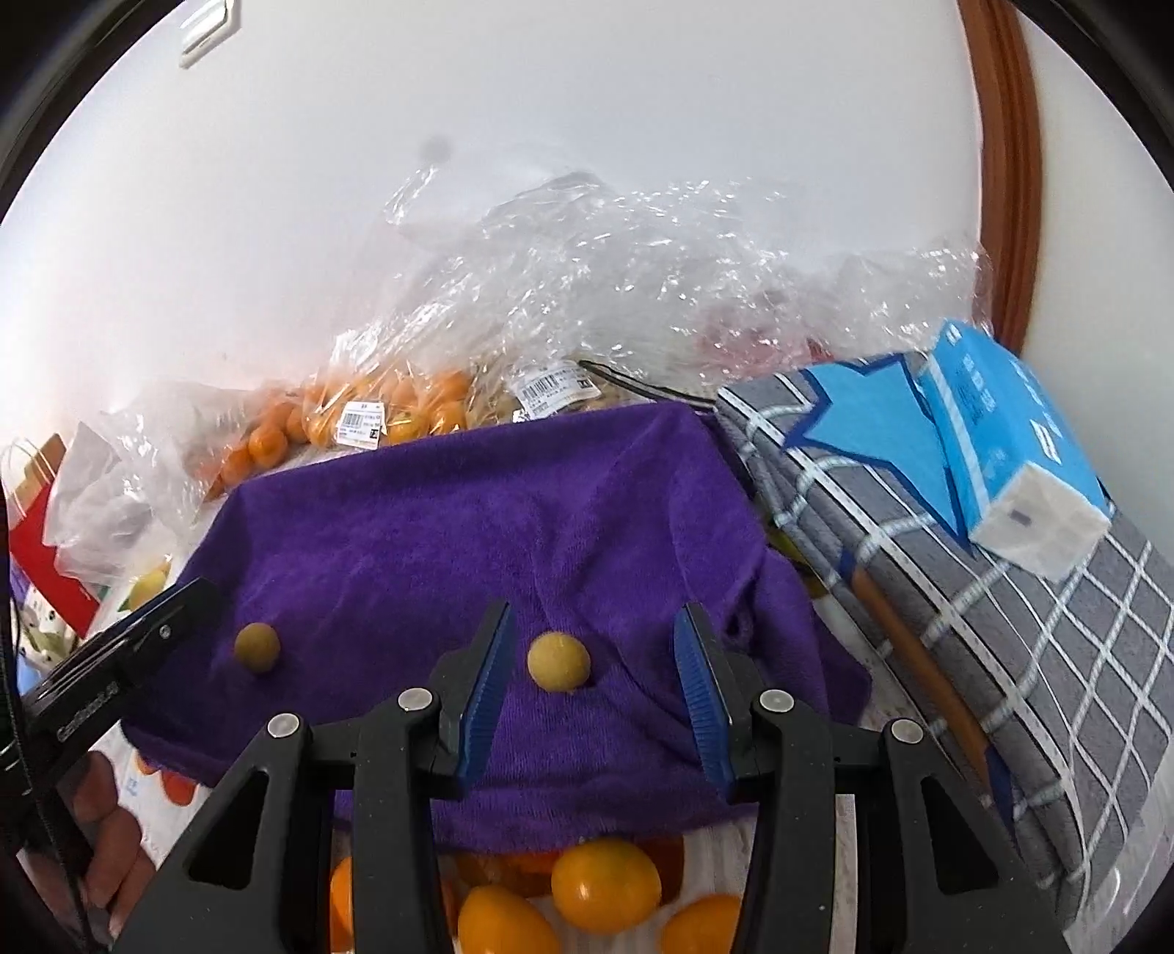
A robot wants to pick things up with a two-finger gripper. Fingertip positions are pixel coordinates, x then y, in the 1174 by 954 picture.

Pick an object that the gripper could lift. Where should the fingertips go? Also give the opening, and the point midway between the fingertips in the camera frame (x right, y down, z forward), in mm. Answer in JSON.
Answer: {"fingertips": [[509, 693], [614, 652]], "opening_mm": 45, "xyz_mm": [-13, 68, 169]}

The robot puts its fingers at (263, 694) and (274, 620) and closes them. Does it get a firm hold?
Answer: Yes

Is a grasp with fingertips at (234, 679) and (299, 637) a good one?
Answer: Yes

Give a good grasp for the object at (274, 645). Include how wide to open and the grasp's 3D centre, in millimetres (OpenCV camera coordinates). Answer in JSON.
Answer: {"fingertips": [[243, 682], [290, 630]], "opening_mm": 42, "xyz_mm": [-174, 83, 182]}

